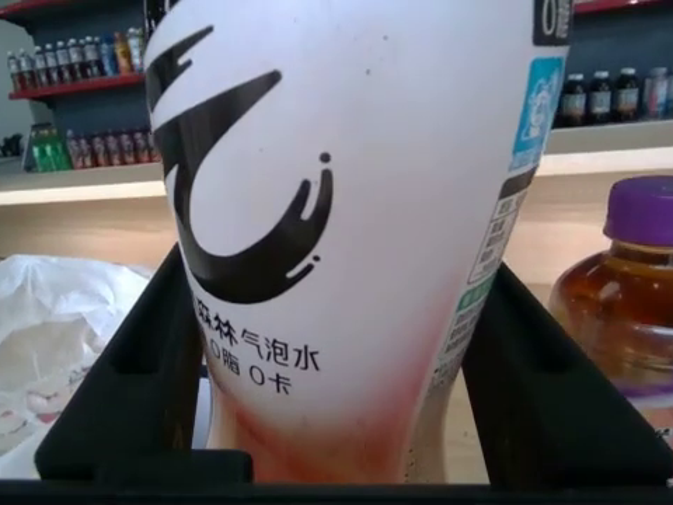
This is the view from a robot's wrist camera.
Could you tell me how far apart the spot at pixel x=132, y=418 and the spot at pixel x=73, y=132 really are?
267 cm
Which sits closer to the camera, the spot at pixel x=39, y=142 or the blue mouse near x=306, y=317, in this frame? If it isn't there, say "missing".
missing
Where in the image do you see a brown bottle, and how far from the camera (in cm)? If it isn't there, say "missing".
x=661, y=330, 16 cm
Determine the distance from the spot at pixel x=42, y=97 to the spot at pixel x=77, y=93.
19 cm
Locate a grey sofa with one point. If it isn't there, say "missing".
missing
